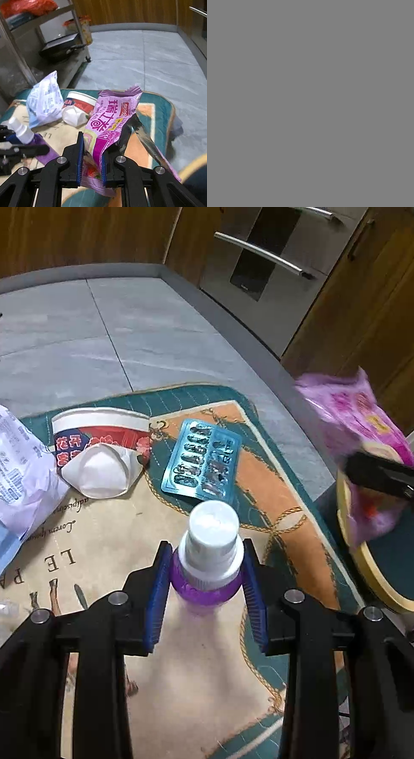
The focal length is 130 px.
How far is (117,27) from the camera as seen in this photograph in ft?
4.491

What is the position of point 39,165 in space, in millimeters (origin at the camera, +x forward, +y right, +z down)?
(236, -140, 141)

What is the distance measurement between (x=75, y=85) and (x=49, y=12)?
0.468 m

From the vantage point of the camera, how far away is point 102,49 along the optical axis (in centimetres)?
107.3

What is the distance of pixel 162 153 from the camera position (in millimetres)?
219

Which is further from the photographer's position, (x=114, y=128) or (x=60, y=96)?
(x=60, y=96)

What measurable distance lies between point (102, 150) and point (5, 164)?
0.099 metres

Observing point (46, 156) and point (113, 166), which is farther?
point (46, 156)

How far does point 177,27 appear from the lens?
113.6cm

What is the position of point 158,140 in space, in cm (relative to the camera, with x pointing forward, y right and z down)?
(23.4, 11.1, 7.3)

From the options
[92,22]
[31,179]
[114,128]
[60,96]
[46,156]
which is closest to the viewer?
[31,179]

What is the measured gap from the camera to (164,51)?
0.911 m

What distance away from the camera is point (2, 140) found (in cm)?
14.6

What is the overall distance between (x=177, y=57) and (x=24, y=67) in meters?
0.990

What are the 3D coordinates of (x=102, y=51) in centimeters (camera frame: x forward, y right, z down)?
(105.3, -0.7, -45.5)

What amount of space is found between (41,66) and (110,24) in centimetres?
102.6

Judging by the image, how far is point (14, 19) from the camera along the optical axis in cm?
30.3

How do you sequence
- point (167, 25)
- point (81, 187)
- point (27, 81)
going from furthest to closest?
point (167, 25)
point (27, 81)
point (81, 187)

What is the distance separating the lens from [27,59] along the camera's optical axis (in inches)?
30.05

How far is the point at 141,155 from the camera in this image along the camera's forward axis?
220mm

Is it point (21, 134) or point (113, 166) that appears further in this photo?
point (21, 134)

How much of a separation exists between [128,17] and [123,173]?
1590 millimetres

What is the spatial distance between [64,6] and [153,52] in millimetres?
1082
